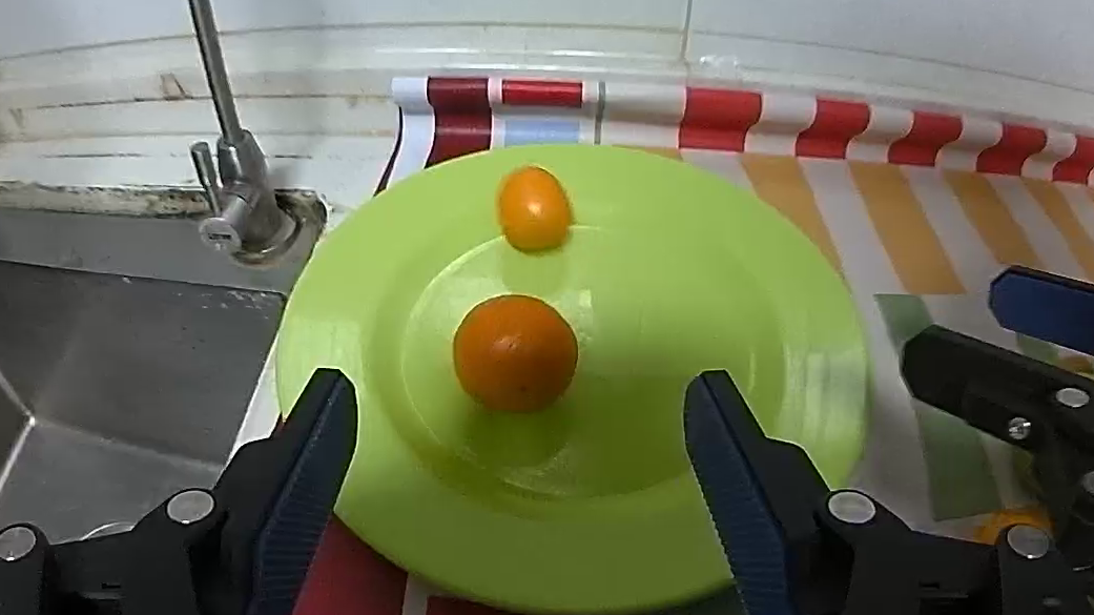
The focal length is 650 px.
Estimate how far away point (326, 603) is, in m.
0.163
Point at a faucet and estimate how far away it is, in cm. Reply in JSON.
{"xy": [250, 220], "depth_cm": 29.2}
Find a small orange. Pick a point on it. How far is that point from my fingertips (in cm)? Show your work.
Where the fingertips would meet: pixel (518, 384), depth ≈ 13.1 cm
Small orange: pixel (513, 348), depth ≈ 19.7 cm
Forward = object depth - fingertip depth = 19.7 - 13.1 = 6.6 cm
Right of the fingertips ≈ -0.2 cm
Down from the fingertips ≈ 0.6 cm
Distance = √(forward² + right² + down²) = √(6.6² + (-0.2)² + 0.6²) = 6.6 cm
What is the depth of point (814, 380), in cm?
21.3
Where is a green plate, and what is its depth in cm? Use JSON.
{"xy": [571, 510], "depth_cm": 18.5}
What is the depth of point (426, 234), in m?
0.275
